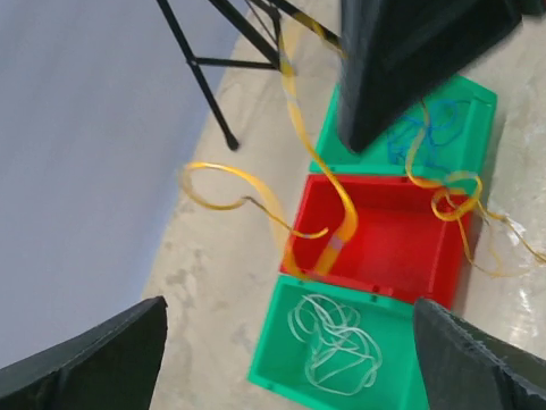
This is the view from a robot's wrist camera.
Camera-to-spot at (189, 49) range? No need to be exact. Roughly 62 cm from the viewpoint.
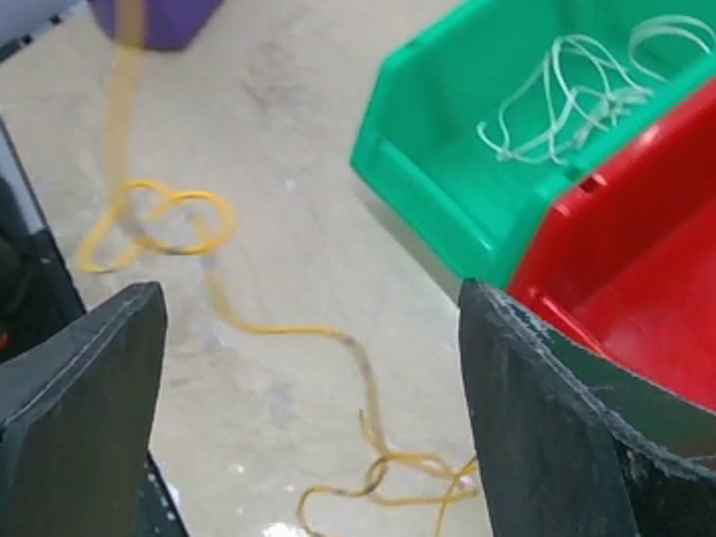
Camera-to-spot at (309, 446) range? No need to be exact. Roughly 39 cm from the viewpoint.
